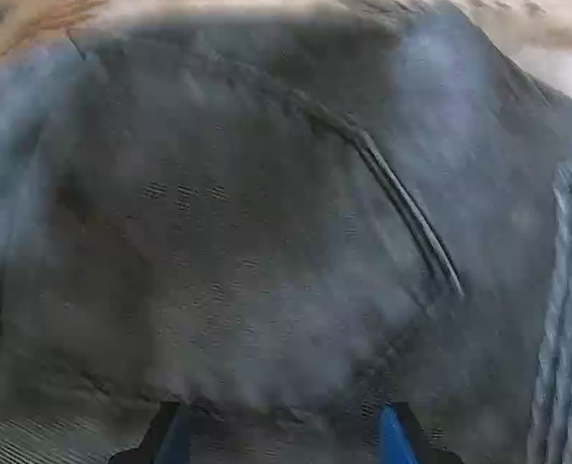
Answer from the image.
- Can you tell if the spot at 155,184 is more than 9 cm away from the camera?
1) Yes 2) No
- 1
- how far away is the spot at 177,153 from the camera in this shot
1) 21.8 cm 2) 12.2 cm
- 2
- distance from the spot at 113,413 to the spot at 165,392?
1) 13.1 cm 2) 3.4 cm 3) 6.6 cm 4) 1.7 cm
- 4
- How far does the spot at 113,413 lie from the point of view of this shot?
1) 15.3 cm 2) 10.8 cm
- 2
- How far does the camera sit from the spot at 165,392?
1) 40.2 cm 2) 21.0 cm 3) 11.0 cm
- 3
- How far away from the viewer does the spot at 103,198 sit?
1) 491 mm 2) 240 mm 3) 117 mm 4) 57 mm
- 3
